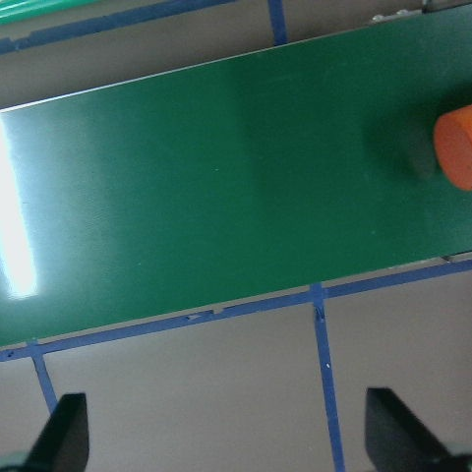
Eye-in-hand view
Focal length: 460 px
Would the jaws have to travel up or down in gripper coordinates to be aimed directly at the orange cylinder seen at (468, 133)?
up
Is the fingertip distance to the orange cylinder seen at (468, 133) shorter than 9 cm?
no
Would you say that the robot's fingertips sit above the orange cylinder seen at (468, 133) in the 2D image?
no
